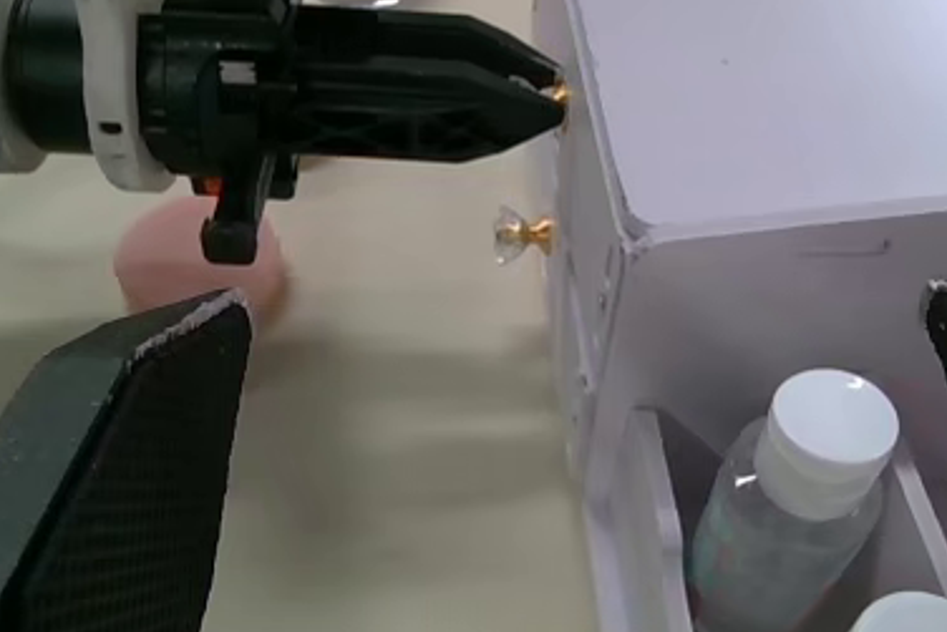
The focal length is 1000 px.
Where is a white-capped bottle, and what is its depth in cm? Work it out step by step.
Pixel: (794, 502)
Endpoints: (716, 485), (841, 569)
Apparent size = √((841 - 716)² + (569 - 485)²) = 151 px
True size ≈ 3.3 cm
Depth = focal length · true size / apparent size = 1000 · 3.3 / 151 = 21.9 cm
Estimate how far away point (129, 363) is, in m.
0.076
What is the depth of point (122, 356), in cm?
7.6
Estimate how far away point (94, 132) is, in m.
0.254
